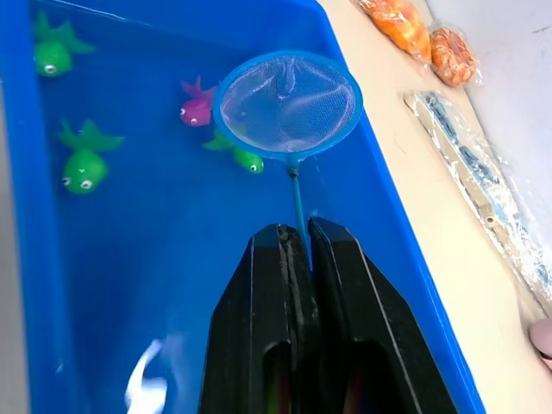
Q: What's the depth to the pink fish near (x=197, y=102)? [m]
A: ~0.221 meters
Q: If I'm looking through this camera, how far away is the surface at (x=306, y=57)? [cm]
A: ~17.2 centimeters
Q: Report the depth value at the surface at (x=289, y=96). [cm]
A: ~17.1 centimeters
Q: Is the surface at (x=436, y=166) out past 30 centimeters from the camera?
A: Yes
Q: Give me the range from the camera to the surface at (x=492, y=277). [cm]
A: ~38.3 centimeters
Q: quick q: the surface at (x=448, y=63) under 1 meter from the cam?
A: Yes
